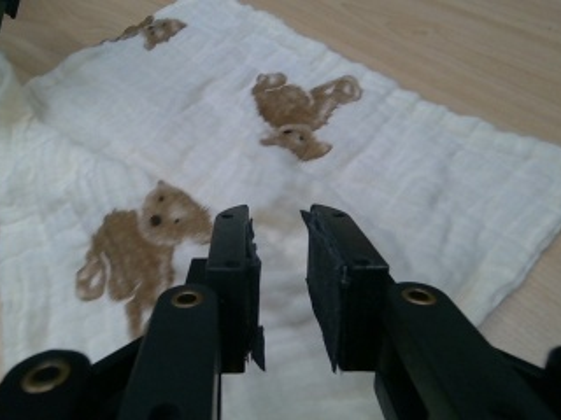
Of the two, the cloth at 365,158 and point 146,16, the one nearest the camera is the cloth at 365,158.
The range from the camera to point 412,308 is 0.070 m.
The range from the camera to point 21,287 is 0.162 m.
